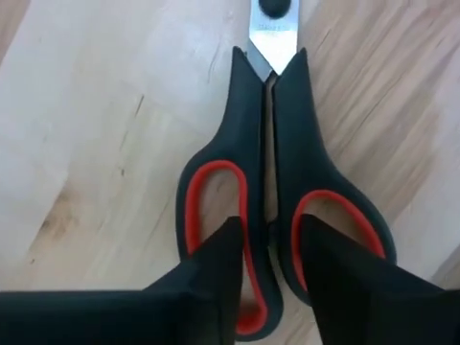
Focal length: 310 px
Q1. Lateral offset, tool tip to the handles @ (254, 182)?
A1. 0.6 centimeters left

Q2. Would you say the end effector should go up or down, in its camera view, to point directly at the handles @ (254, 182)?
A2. Up

